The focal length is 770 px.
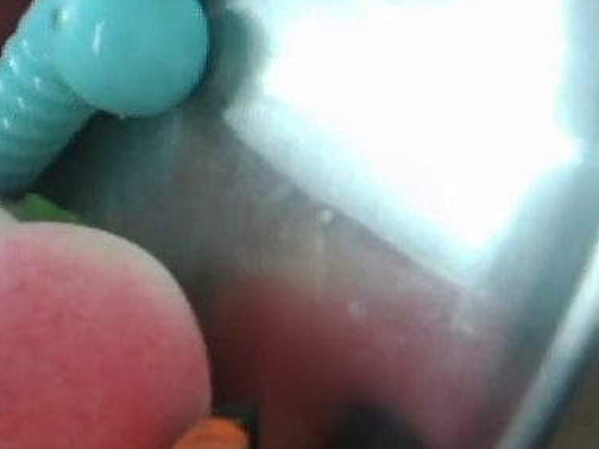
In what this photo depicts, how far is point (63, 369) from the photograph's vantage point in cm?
10.5

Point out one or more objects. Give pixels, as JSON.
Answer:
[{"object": "plate", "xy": [439, 112]}]

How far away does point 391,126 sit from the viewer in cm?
11.1

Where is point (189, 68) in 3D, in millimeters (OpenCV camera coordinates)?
(-20, -28, 143)

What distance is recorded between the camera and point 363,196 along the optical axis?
0.115 metres

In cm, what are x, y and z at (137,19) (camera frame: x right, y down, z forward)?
(-2.7, -3.5, 13.7)

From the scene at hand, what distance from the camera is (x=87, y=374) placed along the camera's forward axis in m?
0.106

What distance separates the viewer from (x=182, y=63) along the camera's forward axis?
0.141 meters

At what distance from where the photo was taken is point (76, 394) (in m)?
0.104

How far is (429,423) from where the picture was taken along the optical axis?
9.8 cm

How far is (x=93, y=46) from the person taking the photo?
13.6 centimetres
